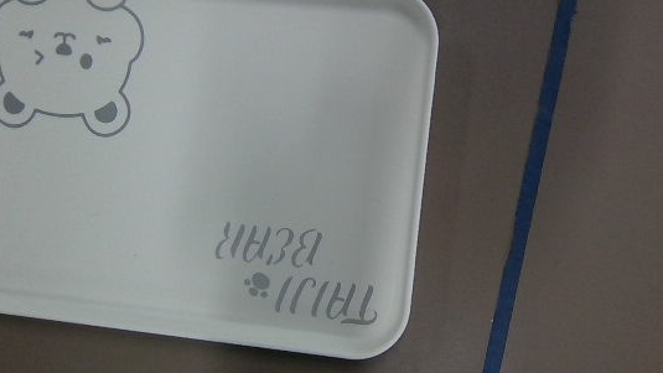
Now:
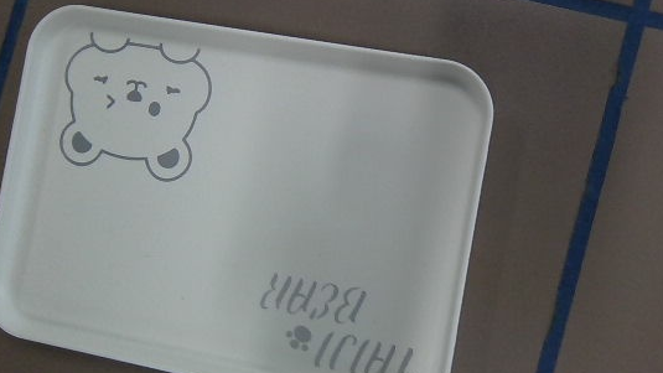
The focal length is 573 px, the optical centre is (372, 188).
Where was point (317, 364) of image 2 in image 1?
[278, 310]
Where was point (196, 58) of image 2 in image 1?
[124, 4]
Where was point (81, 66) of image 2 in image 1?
[4, 21]
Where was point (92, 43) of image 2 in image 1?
out of view
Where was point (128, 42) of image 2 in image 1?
out of view
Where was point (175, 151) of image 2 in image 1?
[112, 105]
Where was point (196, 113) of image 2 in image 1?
[130, 62]
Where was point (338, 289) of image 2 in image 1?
[294, 233]
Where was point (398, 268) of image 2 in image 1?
[352, 206]
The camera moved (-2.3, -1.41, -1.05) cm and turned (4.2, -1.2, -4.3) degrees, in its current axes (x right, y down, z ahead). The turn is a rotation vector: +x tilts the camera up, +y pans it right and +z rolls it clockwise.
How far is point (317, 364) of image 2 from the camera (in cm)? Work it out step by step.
Same point in image 1: (278, 310)
Lens distortion: small
Corrected for the turn = (278, 310) rotated by (-4.2, 1.2, 4.3) degrees = (278, 347)
Disparity in x = 278 − 317 = -39 px
Pixels from centre = 278 − 372 = -94 px
Depth = (focal length × move right − pixels from centre × move ahead) / disparity = (573 × (-2.3) − (-94) × (-1.05)) / (-39) = (-1317.9 − 98.7) / (-39) = -1416.6 / (-39) = 36.3 cm
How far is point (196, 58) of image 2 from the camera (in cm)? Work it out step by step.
Same point in image 1: (124, 4)
Lens distortion: small
Corrected for the turn = (124, 4) rotated by (-4.2, 1.2, 4.3) degrees = (156, 34)
Disparity in x = 156 − 196 = -40 px
Pixels from centre = 156 − 372 = -216 px
Depth = (focal length × move right − pixels from centre × move ahead) / disparity = (573 × (-2.3) − (-216) × (-1.05)) / (-40) = (-1317.9 − 226.8) / (-40) = -1544.7 / (-40) = 38.6 cm
